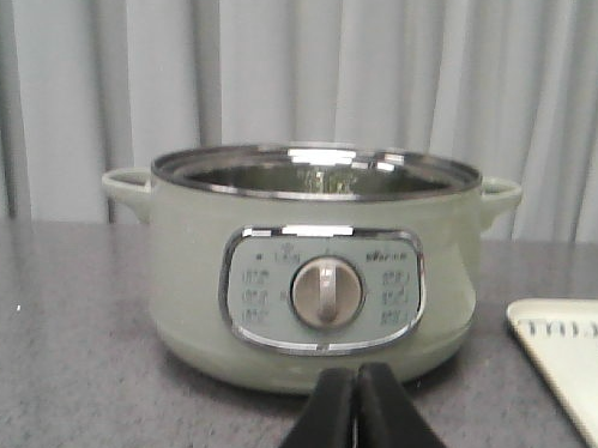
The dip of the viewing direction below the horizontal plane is 14 deg.
